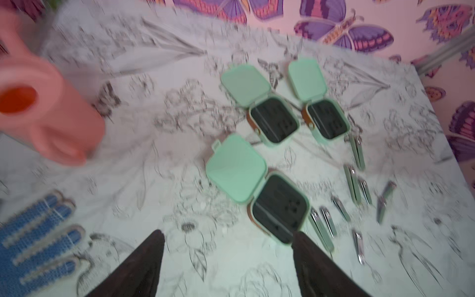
Question: The blue dotted glove at (x=38, y=231) sideways from the fingers: how far? Give it in centimetres.
Answer: 28.5 cm to the left.

Question: How far ahead along the tool axis is the blue dotted glove at (x=38, y=231) from the TCP? Give it in centimetres.
Answer: 10.5 cm.

